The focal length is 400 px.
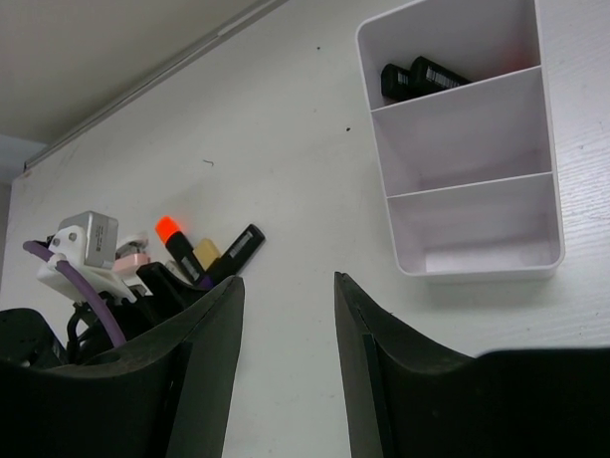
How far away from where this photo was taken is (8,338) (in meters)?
0.213

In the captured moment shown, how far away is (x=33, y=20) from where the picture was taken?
1.634ft

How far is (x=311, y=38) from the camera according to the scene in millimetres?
437

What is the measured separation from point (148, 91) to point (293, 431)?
501mm

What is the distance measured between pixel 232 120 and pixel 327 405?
33.0 centimetres

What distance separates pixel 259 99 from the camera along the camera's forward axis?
0.457 m

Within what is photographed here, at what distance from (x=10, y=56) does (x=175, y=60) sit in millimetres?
229

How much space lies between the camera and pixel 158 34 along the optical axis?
548 mm

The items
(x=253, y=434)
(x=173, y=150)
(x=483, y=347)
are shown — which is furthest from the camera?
(x=173, y=150)

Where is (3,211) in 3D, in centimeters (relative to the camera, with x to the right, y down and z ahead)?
(-61.6, -3.6, 79.0)

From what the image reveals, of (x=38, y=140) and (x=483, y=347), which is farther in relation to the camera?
(x=38, y=140)

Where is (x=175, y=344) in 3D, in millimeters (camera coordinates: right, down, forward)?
(-27, 24, 81)

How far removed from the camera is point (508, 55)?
0.251 metres

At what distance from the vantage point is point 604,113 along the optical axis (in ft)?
0.918

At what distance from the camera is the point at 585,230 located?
10.65 inches

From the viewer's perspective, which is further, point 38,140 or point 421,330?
point 38,140

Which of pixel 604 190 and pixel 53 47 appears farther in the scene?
pixel 53 47

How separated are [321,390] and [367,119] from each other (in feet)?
0.829

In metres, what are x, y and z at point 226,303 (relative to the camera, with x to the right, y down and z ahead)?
(-0.022, 0.021, 0.112)

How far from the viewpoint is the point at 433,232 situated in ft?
1.019

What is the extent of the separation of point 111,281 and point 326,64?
0.300 metres

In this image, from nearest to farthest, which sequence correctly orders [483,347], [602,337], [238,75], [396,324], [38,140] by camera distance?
[396,324]
[602,337]
[483,347]
[238,75]
[38,140]

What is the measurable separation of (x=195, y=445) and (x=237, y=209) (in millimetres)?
368
